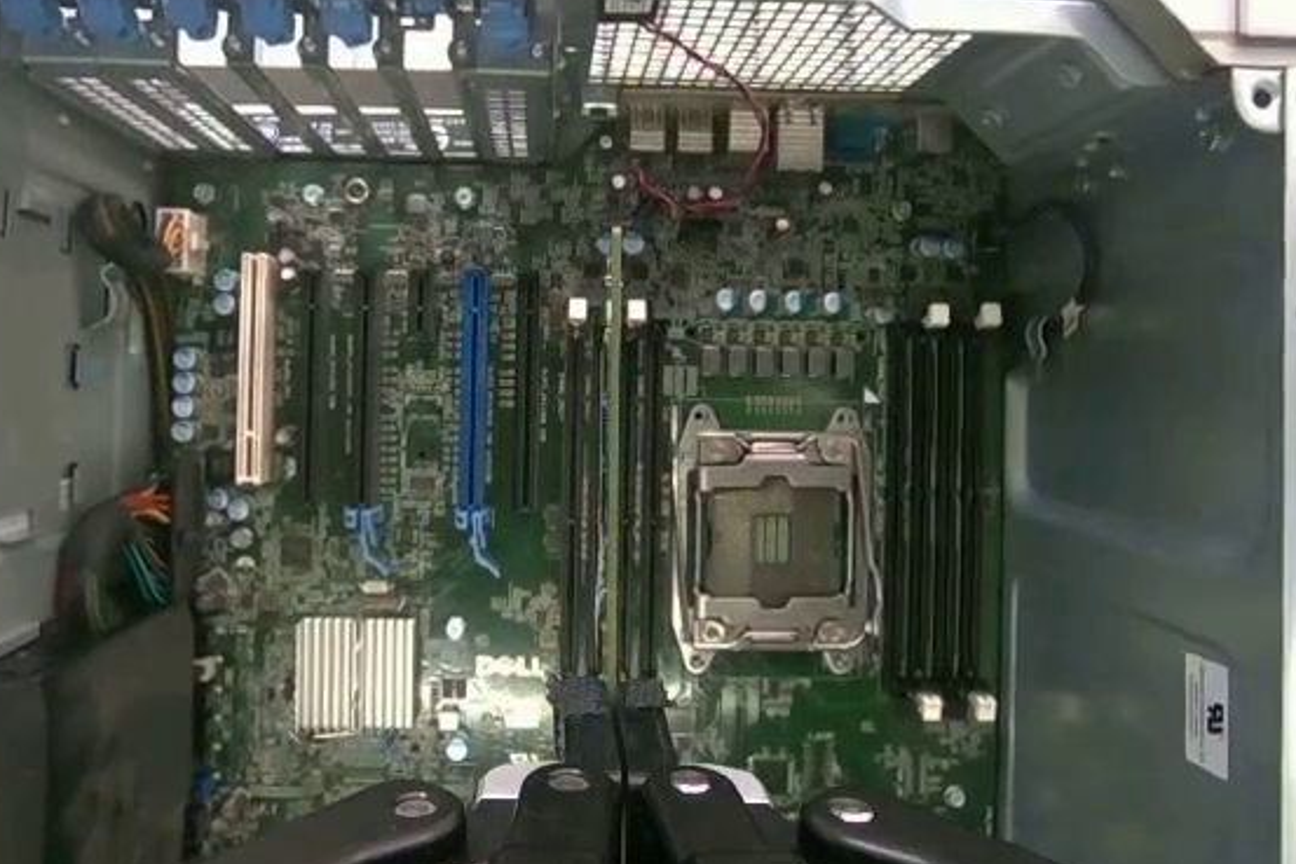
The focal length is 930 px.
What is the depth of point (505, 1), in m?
0.23
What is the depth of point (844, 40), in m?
0.28
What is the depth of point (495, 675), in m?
0.35
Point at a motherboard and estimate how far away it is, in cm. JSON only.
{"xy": [535, 424], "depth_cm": 35.7}
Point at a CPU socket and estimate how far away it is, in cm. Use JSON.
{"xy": [776, 563], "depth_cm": 35.6}
